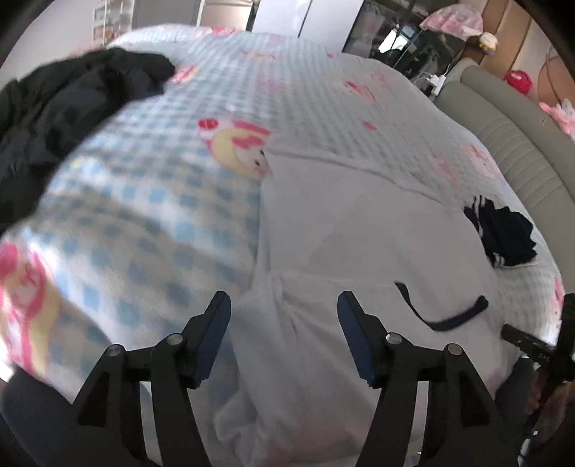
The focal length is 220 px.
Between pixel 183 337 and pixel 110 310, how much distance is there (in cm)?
8.0

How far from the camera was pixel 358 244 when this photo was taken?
20.4 cm

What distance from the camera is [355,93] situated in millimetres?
570

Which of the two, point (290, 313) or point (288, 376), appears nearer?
point (288, 376)

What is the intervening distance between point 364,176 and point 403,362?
270 millimetres

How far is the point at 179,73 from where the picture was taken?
38.5 cm

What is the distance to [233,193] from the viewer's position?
0.211 metres

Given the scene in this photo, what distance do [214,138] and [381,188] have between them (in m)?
0.232

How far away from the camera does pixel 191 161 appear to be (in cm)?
22.3

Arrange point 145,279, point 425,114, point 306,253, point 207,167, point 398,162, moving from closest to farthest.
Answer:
1. point 145,279
2. point 306,253
3. point 207,167
4. point 398,162
5. point 425,114

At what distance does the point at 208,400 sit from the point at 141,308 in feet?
0.234

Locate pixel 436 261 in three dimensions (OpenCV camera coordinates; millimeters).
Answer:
(195, 30, 235)

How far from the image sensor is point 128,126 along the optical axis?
24.0 cm

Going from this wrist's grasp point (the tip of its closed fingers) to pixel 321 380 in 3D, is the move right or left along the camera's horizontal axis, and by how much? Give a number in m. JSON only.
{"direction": "right", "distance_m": 0.026}

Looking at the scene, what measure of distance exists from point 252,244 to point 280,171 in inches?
4.26

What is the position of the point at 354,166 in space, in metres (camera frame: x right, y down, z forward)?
(0.102, -0.104, 0.296)

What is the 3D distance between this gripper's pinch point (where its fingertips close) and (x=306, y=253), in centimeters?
6.2

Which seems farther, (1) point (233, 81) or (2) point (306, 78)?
(2) point (306, 78)

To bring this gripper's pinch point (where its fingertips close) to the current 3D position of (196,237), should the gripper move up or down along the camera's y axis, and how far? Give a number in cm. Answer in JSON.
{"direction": "up", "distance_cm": 3.6}

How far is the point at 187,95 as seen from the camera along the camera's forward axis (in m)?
0.321

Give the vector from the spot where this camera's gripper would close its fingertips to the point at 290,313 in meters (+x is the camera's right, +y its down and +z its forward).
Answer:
(0.006, 0.018, 0.023)

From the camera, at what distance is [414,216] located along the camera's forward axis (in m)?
0.274

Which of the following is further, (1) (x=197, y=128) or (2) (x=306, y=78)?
(2) (x=306, y=78)

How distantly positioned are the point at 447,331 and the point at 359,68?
103.7cm

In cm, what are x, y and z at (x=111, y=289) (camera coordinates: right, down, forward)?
(-11.1, 3.3, 11.0)

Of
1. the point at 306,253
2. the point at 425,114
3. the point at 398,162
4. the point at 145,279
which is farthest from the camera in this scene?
the point at 425,114

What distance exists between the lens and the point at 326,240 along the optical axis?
7.76 inches
